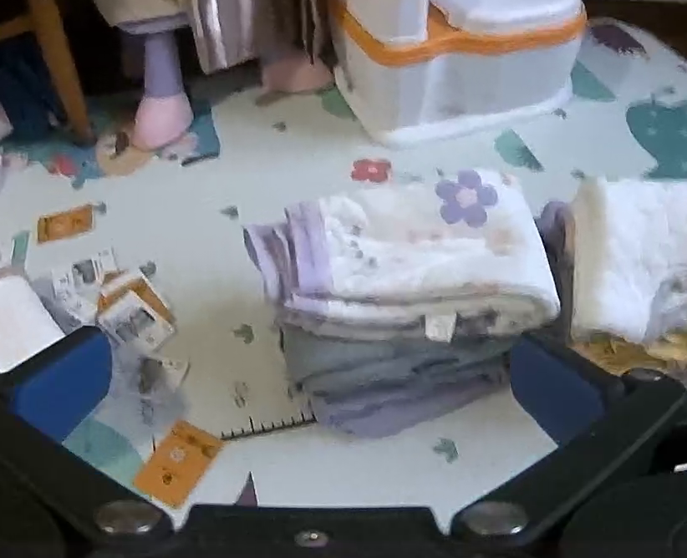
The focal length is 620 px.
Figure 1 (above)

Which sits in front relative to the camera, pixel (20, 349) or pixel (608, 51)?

pixel (20, 349)

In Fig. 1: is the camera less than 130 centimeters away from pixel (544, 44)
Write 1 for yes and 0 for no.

1

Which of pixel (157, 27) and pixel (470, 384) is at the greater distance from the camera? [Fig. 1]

pixel (157, 27)

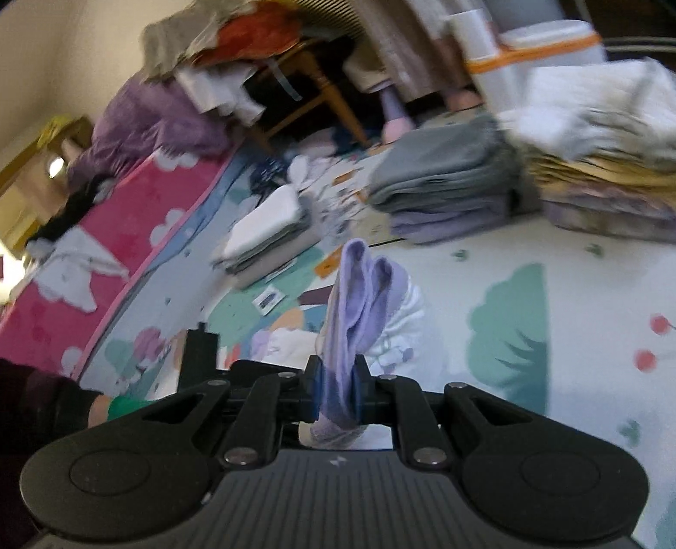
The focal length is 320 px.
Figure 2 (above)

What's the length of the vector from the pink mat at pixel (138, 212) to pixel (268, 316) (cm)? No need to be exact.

69 centimeters

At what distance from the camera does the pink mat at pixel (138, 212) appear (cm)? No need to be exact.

92 centimeters

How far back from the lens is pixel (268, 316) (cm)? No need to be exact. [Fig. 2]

61 centimeters

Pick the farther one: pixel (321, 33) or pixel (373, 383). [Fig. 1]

pixel (321, 33)

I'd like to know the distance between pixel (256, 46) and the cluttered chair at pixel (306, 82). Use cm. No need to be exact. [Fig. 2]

22 centimeters

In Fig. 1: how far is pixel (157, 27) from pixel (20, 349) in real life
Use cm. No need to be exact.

55 centimeters

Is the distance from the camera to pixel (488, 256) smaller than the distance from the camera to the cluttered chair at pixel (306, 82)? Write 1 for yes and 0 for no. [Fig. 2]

1

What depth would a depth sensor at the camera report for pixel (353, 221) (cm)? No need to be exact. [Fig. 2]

68 centimeters

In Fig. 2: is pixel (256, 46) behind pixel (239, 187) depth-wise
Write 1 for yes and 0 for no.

0

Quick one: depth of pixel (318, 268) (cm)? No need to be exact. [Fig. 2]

62 centimeters

